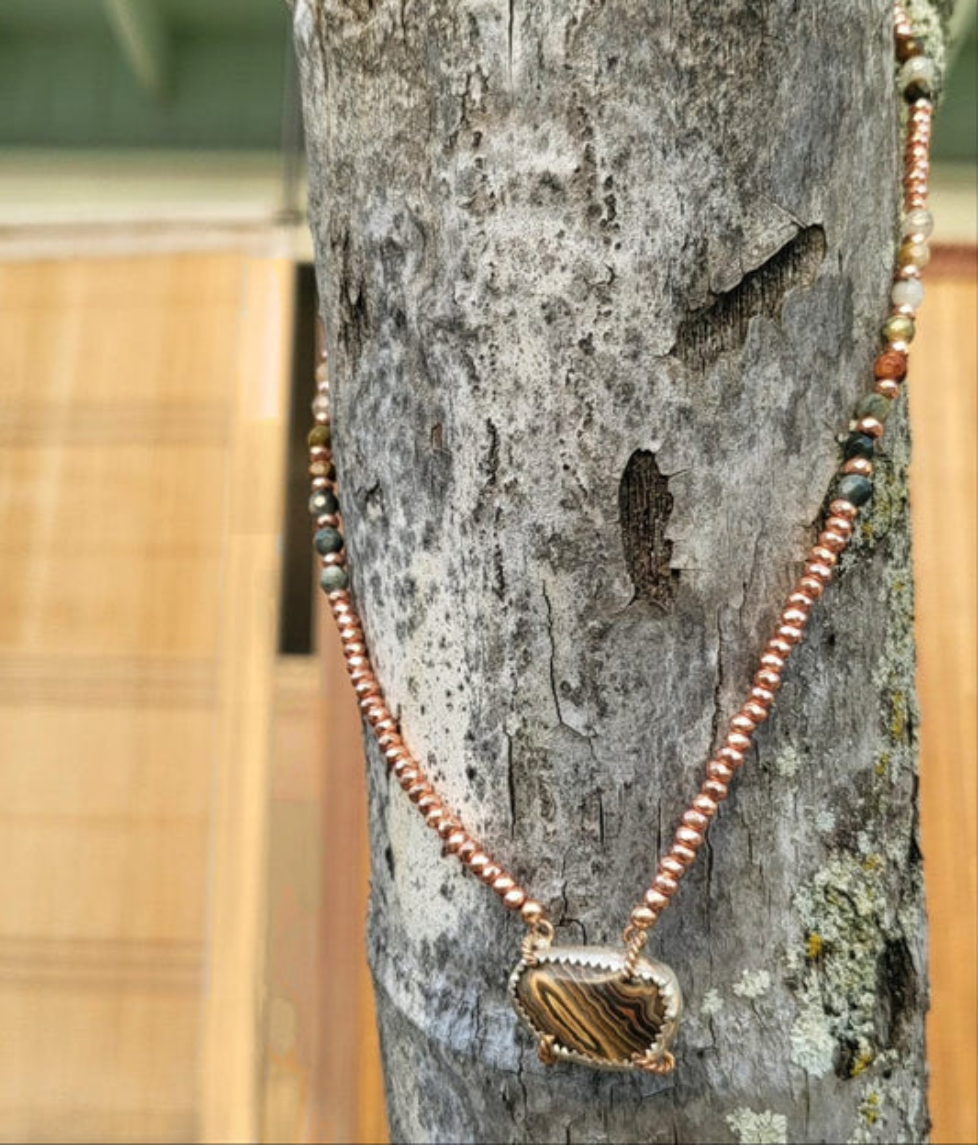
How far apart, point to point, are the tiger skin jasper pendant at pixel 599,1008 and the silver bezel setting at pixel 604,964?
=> 0.6 cm
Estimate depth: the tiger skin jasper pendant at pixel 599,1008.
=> 22.1 cm
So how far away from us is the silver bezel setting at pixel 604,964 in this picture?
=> 22.3 cm
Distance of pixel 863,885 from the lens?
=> 22.9 cm
